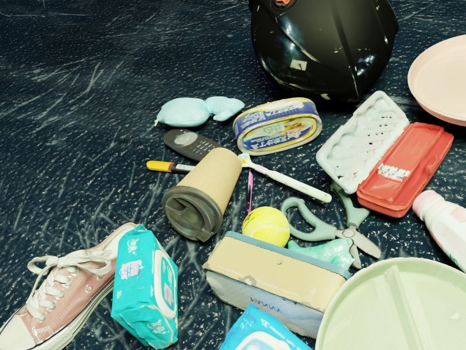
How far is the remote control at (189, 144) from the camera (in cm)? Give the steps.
Edges: (163, 137), (221, 146)
Actual size across the line of sight ≈ 10.5 cm
Size in pixels = sqrt((221 - 163)^2 + (146 - 137)^2) = 59 px
Focal length ≈ 450 px
Distance = focal length * actual size / size in pixels = 450 * 10.5 / 59 = 80.1 cm
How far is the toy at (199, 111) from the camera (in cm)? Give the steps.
Edges: (158, 112), (242, 108)
Actual size across the line of sight ≈ 15.8 cm
Size in pixels = sqrt((242 - 158)^2 + (112 - 108)^2) = 84 px
Distance = focal length * actual size / size in pixels = 450 * 15.8 / 84 = 84.6 cm
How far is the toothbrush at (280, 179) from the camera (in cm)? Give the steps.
Edges: (238, 156), (329, 202)
Actual size across the line of sight ≈ 15.7 cm
Size in pixels = sqrt((329 - 238)^2 + (202 - 156)^2) = 102 px
Distance = focal length * actual size / size in pixels = 450 * 15.7 / 102 = 69.3 cm
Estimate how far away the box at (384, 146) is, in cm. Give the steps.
Edges: (425, 123), (365, 207)
Actual size across the line of sight ≈ 15.5 cm
Size in pixels = sqrt((425 - 365)^2 + (207 - 123)^2) = 103 px
Distance = focal length * actual size / size in pixels = 450 * 15.5 / 103 = 67.7 cm
